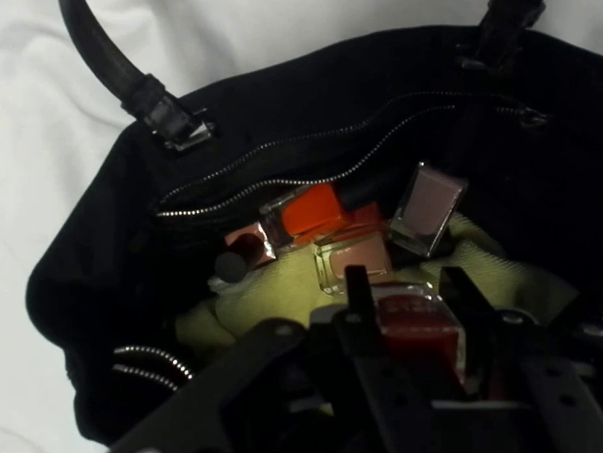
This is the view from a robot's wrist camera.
the bag @ (382, 67) camera range: 20.0 cm
spatial distance the spot at pixel (454, 369) to the spot at pixel (6, 282): 36.1 cm
viewer distance to the spot at pixel (382, 177): 24.2 cm
the spot at pixel (271, 38) distance from lens: 27.6 cm
camera range to the orange bottle @ (311, 211): 24.8 cm
